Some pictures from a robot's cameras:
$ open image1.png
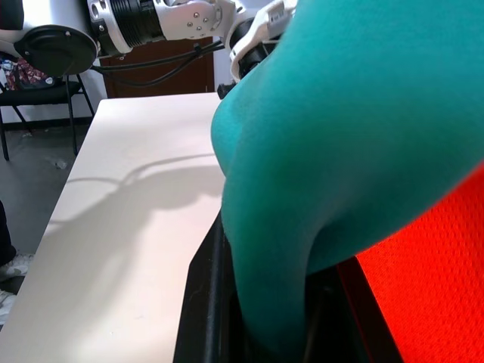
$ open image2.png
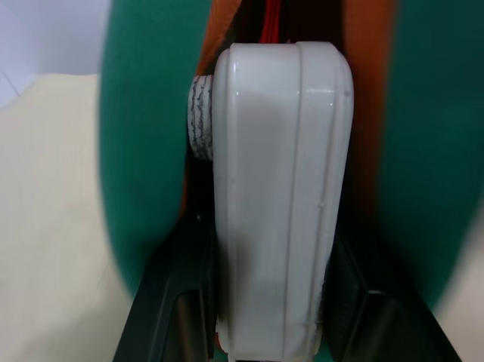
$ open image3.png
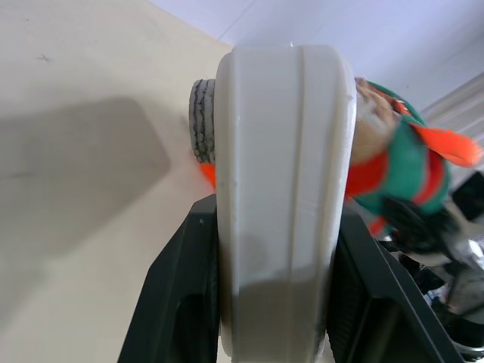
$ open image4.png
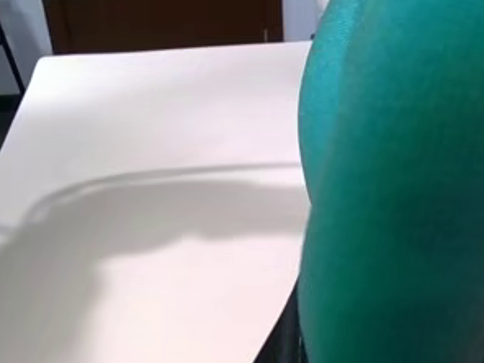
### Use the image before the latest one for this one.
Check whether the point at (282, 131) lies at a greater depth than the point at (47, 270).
No.

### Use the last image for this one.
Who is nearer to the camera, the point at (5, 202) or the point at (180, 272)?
The point at (180, 272).

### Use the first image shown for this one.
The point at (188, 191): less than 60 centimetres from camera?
Yes.

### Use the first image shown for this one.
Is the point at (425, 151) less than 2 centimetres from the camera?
No.

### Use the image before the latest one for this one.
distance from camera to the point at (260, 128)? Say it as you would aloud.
Six centimetres.

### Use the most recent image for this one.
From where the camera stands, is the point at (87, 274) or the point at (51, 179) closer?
The point at (87, 274).

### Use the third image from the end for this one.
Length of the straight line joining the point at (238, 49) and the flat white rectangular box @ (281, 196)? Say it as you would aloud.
Three centimetres.

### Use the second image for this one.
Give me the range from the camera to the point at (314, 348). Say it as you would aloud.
Eight centimetres.

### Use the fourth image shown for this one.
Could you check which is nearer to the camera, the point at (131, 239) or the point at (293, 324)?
The point at (293, 324).

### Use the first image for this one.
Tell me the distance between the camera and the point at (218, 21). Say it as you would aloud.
Thirty-one centimetres.

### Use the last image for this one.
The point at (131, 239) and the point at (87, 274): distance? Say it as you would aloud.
Four centimetres.

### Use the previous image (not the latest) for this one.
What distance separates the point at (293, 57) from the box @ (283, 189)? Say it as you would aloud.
Three centimetres.

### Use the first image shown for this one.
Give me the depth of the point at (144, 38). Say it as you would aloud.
Thirty-one centimetres.

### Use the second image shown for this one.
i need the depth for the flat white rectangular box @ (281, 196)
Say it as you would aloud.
Six centimetres.

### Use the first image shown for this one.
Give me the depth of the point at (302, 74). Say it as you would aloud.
Five centimetres.

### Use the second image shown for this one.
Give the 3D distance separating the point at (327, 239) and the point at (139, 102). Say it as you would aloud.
Five centimetres.

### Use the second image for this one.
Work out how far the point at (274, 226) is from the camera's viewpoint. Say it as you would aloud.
Six centimetres.

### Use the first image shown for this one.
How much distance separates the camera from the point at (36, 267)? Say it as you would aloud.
Twenty-eight centimetres.

